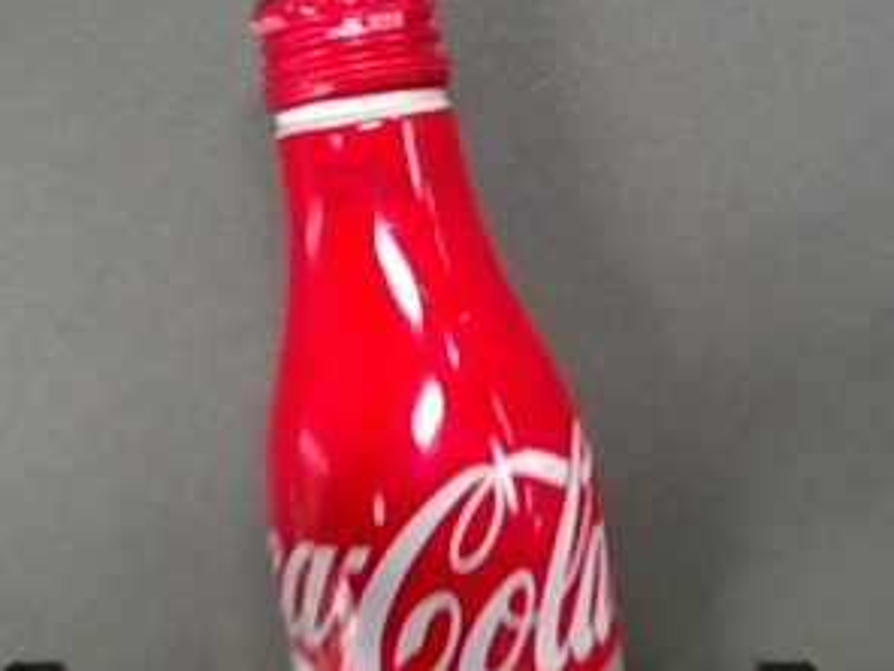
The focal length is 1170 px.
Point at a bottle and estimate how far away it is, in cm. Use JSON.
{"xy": [430, 463], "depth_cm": 15.6}
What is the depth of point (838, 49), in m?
0.197
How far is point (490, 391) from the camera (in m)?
0.160
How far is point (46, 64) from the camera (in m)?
0.201
